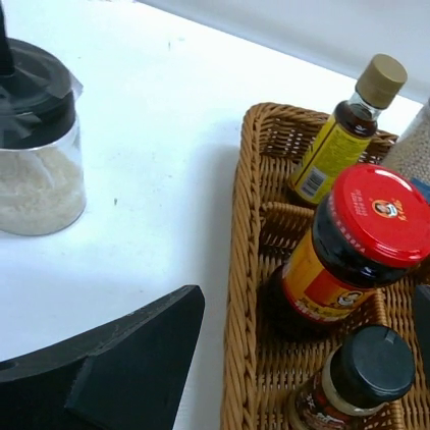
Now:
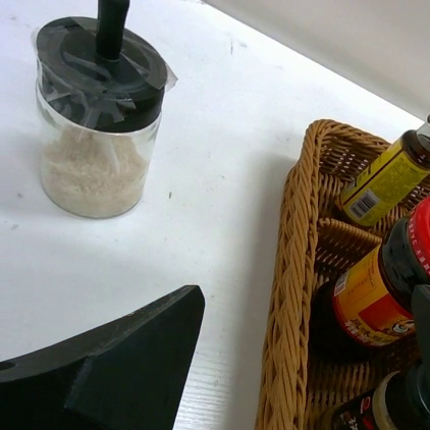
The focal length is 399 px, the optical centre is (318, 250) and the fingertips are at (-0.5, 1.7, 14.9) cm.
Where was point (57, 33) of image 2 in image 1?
out of view
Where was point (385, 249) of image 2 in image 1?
[315, 225]
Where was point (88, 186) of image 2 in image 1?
[22, 205]
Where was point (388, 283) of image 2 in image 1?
[322, 259]
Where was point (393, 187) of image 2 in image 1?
[336, 161]
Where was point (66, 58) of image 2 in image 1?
out of view
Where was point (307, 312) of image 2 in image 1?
[252, 298]
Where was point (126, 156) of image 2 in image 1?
[60, 169]
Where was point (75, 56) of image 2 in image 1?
out of view
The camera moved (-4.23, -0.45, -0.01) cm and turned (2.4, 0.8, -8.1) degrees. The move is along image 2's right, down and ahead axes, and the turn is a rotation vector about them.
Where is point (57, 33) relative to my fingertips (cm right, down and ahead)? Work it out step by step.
In image 1: out of view, so can't triangulate
Estimated depth ≈ 19.9 cm
Right of the camera ≈ -13.2 cm
Down from the camera ≈ -11.0 cm
Offset = (right, down, depth) - fingertips = (-13.2, -11.0, 19.9) - (-0.5, 1.7, 14.9) = (-12.7, -12.7, 5.0) cm
Would closing now pinch that exact spot? no
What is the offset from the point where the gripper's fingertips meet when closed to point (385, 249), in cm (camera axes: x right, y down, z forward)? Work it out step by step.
In image 1: (315, 225)
Lens distortion: small
Corrected for the turn = (315, 225) rotated by (-2.4, -0.8, 8.1) degrees = (312, 241)
Shift in x = 312 - 385 = -73 px
Pixels from centre = 312 - 318 = -6 px
Depth = (focal length · move right - pixels from centre · move ahead) / shift = (399 · (-4.23) - (-6) · (-0.01)) / (-73) = (-1687.77 - 0.06) / (-73) = -1687.83 / (-73) = 23.1 cm
Right of the camera = (x - centre x) · depth / focal length = (385 - 318) · 23.1 / 399 = 3.9 cm
Down from the camera = (y - centre y) · depth / focal length = (249 - 250) · 23.1 / 399 = -0.1 cm
Offset = (right, down, depth) - fingertips = (3.9, -0.1, 23.1) - (-0.5, 1.7, 14.9) = (4.4, -1.8, 8.2) cm
Would closing now pinch that exact spot? no
